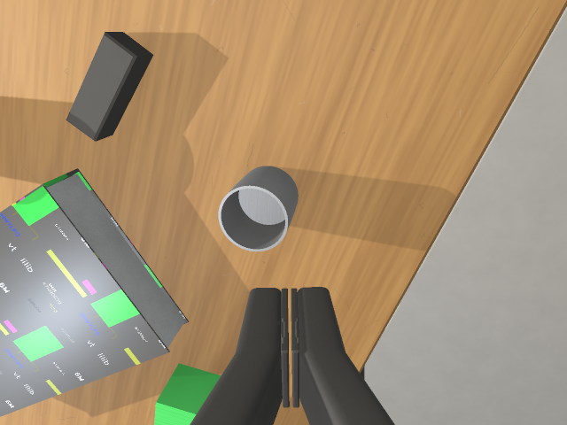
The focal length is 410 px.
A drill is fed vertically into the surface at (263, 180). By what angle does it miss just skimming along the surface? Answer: about 0 deg
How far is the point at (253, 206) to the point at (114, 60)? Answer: about 100 mm
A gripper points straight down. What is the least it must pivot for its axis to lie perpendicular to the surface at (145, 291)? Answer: about 90 deg
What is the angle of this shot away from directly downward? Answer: about 25 deg
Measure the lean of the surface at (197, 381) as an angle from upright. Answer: about 0 deg
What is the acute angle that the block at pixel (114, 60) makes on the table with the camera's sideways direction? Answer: about 54 deg
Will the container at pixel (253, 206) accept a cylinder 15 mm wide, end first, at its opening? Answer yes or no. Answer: yes
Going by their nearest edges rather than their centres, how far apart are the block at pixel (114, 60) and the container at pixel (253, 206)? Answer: about 74 mm
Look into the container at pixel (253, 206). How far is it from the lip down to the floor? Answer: about 29 mm
